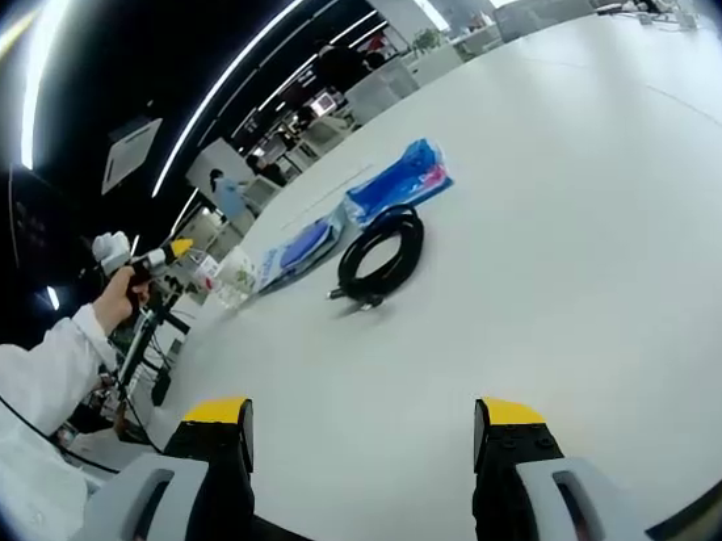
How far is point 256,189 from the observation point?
307.3 centimetres

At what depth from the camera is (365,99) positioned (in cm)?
150.2

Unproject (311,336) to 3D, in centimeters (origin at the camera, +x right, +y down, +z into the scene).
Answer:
(-4.9, 6.6, 26.7)

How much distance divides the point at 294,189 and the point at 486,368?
3.301 feet

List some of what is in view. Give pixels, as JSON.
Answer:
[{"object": "black cable coil", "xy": [380, 254]}]

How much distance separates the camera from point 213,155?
4932mm

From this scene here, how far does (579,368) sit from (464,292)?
9.5 cm

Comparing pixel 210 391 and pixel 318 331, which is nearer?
pixel 318 331

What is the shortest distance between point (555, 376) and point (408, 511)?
99 mm

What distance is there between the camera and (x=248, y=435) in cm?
9.0

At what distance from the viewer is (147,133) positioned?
246.5 centimetres

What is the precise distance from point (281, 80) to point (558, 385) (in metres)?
6.352

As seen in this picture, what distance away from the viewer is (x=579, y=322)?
0.350 feet

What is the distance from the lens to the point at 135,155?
2568 millimetres

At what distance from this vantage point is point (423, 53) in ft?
8.561

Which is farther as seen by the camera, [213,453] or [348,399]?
[348,399]

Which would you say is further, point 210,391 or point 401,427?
point 210,391

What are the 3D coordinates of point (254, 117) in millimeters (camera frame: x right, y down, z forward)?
(-1443, -2087, 3153)
